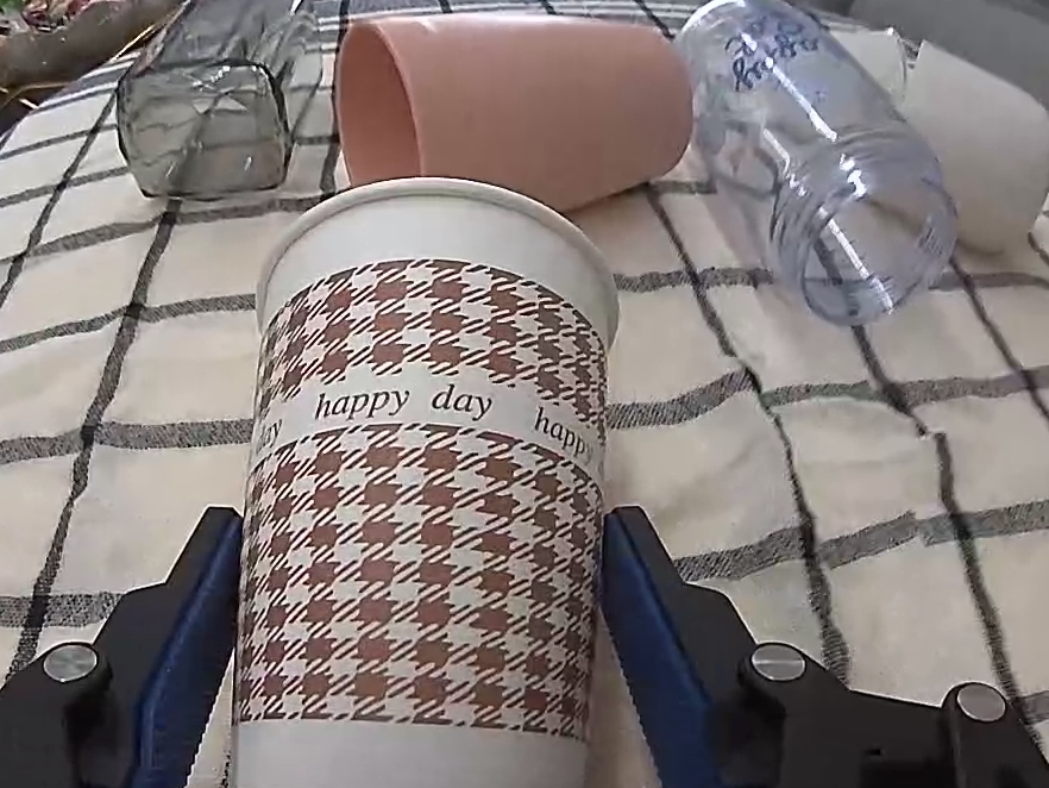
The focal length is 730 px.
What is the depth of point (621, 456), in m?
0.172
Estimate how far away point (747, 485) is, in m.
0.161
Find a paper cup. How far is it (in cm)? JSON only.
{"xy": [426, 518], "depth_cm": 9.3}
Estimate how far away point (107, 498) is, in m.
0.168
